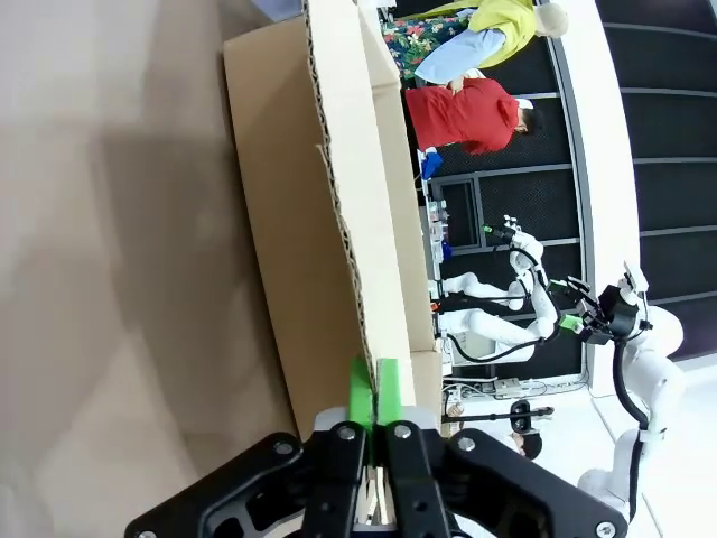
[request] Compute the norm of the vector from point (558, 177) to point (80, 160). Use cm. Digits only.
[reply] 488.1
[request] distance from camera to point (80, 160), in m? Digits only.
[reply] 0.135
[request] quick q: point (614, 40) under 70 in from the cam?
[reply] No
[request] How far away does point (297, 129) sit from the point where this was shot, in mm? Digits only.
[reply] 226
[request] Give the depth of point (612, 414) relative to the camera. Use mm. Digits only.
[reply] 3968
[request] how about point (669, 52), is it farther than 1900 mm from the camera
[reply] Yes
